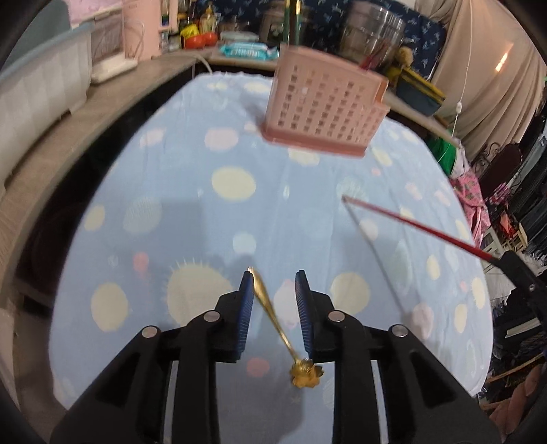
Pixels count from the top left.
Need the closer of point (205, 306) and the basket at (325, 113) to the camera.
point (205, 306)

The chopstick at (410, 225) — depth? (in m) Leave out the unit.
0.270

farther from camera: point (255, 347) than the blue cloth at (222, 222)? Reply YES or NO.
NO

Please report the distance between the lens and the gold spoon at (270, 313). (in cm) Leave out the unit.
17.3

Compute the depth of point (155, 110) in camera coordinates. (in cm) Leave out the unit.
34.1

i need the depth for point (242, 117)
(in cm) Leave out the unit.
32.5

